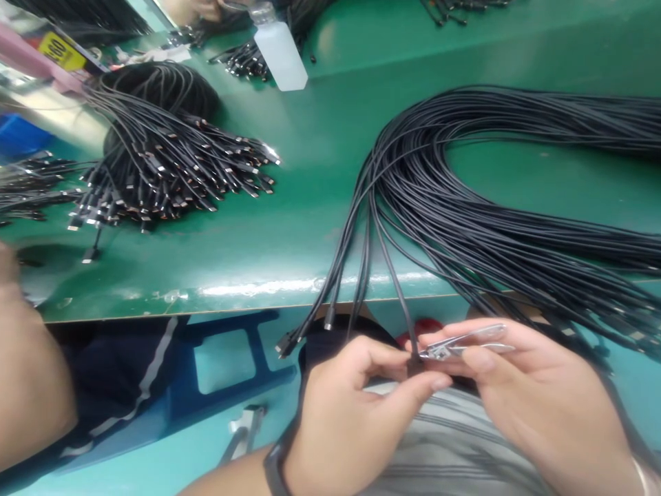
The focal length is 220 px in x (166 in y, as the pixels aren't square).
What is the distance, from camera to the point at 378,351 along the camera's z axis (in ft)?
0.47

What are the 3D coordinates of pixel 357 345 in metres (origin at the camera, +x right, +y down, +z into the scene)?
(0.019, 0.088, 0.147)

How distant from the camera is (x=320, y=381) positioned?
14.1 centimetres

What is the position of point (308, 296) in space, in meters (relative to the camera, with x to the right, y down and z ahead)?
(-0.022, 0.069, 0.241)

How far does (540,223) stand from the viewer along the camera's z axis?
0.18 meters

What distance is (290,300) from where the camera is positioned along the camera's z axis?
24.5 cm

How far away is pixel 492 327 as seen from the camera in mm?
127

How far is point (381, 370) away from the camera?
0.539 feet

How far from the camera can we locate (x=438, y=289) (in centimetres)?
20.5

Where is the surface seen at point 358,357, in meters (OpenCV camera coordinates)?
(0.019, 0.095, 0.141)

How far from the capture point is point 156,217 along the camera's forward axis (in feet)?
1.13

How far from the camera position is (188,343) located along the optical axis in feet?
1.96
